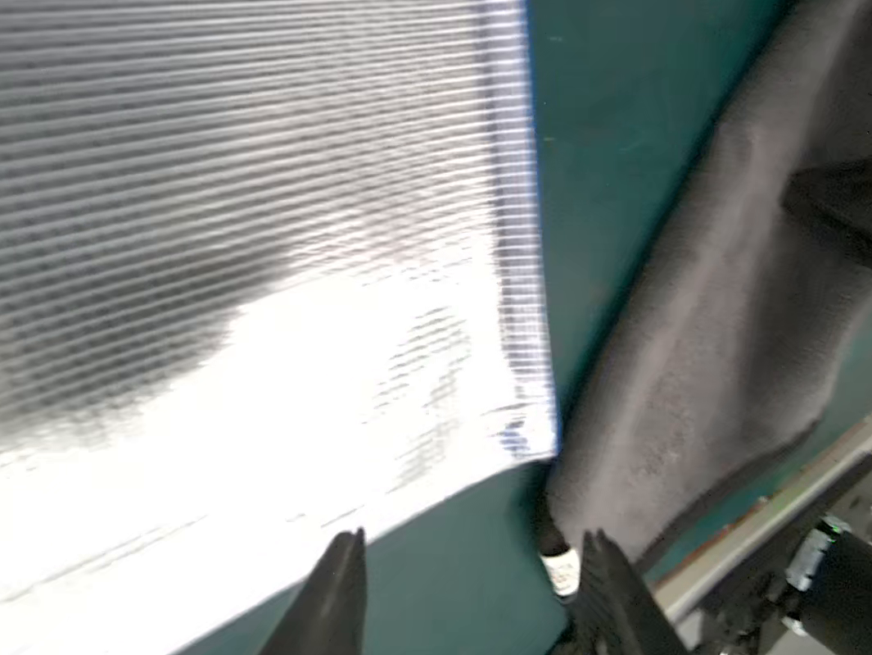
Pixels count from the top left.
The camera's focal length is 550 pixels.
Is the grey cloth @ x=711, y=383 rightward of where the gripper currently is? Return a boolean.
true
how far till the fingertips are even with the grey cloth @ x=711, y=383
12.2 cm
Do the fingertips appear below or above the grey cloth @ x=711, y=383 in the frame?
below
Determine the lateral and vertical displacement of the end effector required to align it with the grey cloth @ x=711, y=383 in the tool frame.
right: 9.7 cm and down: 5.9 cm
